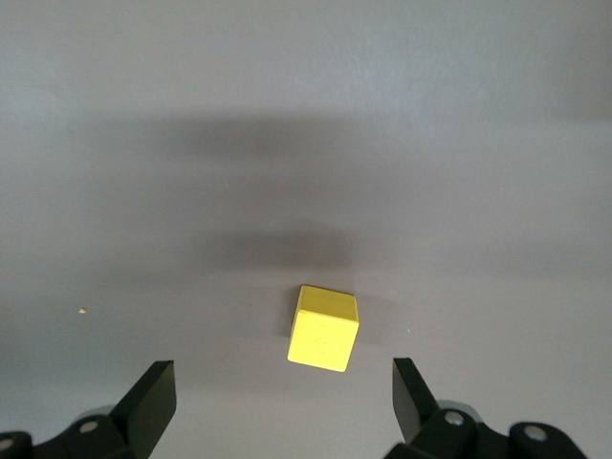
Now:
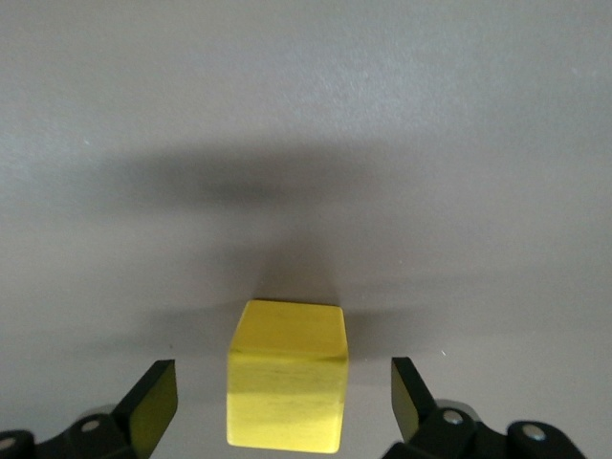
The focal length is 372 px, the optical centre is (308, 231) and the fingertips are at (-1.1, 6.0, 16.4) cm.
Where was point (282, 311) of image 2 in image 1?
[322, 294]
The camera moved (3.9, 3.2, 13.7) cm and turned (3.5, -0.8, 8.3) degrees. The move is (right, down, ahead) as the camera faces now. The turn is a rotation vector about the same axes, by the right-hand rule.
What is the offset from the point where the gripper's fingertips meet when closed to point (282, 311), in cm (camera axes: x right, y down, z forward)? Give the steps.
In image 1: (322, 294)
Lens distortion: small
Corrected for the turn = (322, 294) rotated by (-3.5, 0.8, -8.3) degrees = (338, 315)
Disparity in x = 338 - 282 = 56 px
Pixels from centre = 338 - 308 = 30 px
Depth = (focal length · move right - pixels from centre · move ahead) / disparity = (372 · 3.9 - 30 · 13.7) / 56 = (1450.8 - 411) / 56 = 1039.8 / 56 = 18.6 cm
Right of the camera = (x - centre x) · depth / focal length = (282 - 308) · 18.6 / 372 = -1.3 cm
Down from the camera = (y - centre y) · depth / focal length = (311 - 231) · 18.6 / 372 = 4.0 cm
Offset = (right, down, depth) - fingertips = (-1.3, 4.0, 18.6) - (-1.1, 6.0, 16.4) = (-0.2, -2.0, 2.2) cm
Between the fingers? no
